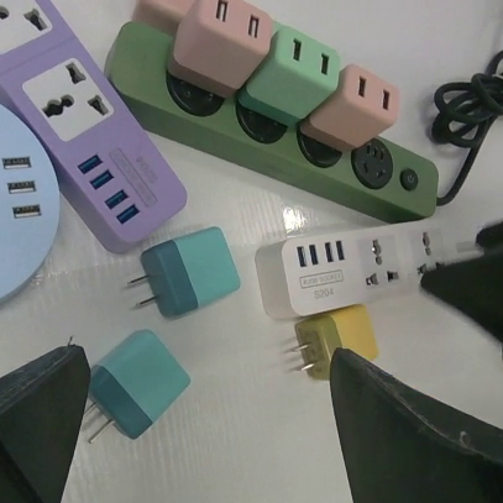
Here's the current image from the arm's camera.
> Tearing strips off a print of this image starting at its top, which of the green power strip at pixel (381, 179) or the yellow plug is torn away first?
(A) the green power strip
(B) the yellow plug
(A) the green power strip
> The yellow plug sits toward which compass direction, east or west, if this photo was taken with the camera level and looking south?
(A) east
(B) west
(B) west
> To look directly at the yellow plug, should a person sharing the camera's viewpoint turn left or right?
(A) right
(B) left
(A) right
